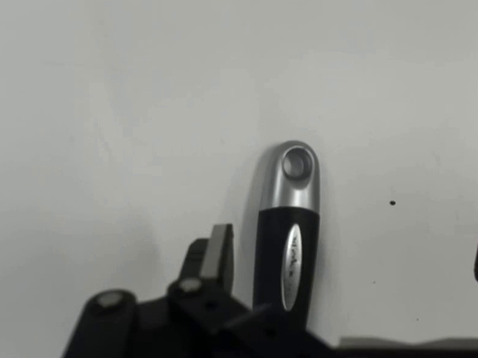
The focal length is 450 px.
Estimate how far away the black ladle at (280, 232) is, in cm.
21.0
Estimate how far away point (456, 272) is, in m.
0.247
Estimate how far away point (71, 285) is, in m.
0.208
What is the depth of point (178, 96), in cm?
21.7
